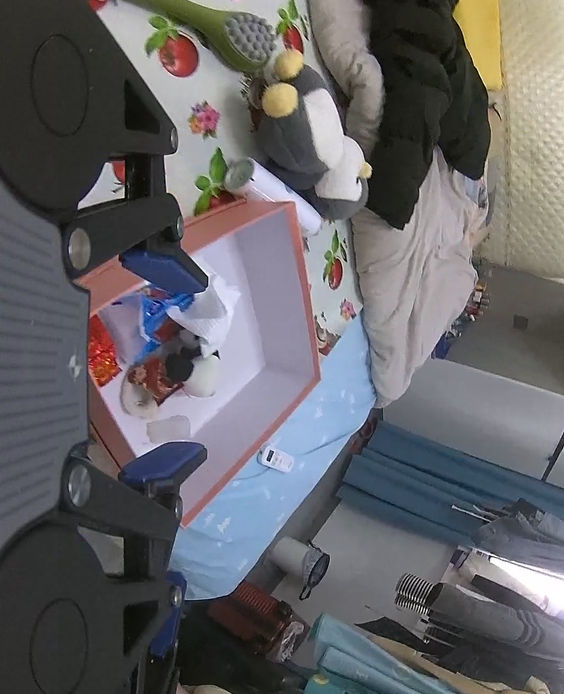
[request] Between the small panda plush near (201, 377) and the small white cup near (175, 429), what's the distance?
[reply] 4.6 in.
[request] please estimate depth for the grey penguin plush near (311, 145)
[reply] 21.1 in.
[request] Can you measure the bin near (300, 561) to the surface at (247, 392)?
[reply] 67.8 in.
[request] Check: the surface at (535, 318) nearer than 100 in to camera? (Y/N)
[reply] Y.
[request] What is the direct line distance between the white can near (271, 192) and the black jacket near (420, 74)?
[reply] 17.0 in.
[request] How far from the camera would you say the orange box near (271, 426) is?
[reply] 23.4 in.
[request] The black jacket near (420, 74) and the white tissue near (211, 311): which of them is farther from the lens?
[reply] The black jacket.
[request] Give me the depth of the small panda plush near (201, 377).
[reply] 19.8 in.
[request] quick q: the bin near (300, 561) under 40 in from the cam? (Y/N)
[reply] N.
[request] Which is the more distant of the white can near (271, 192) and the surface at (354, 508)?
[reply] The surface at (354, 508).
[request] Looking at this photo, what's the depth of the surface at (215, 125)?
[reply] 20.2 in.
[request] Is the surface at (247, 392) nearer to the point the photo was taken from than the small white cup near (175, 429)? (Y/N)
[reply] N.
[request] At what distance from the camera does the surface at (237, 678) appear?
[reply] 47.7 in.
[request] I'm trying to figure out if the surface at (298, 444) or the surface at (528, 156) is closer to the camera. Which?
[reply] The surface at (298, 444).
